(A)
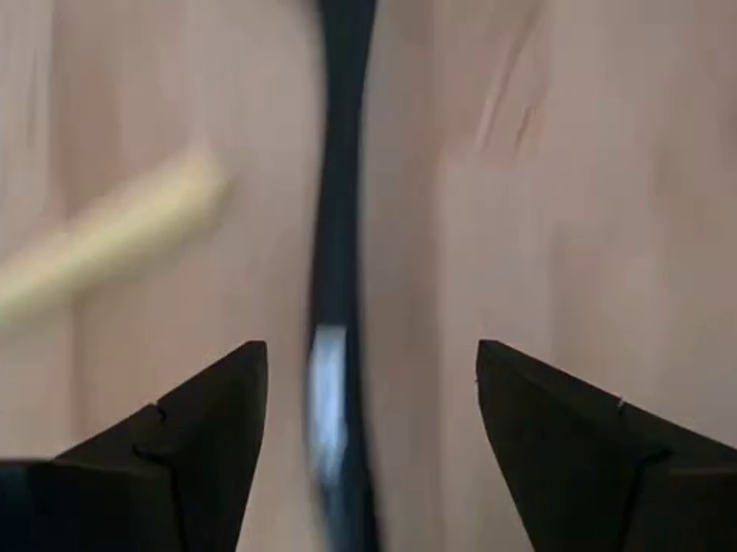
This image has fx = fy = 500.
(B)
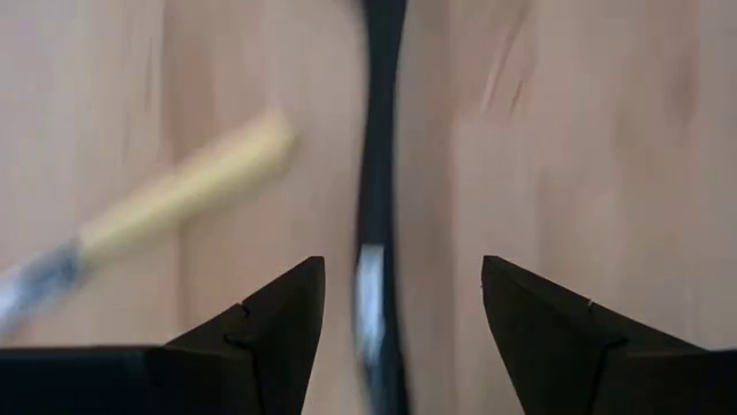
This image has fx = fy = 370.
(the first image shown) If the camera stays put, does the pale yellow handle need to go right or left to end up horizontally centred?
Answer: Right
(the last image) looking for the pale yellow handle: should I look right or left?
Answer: Left
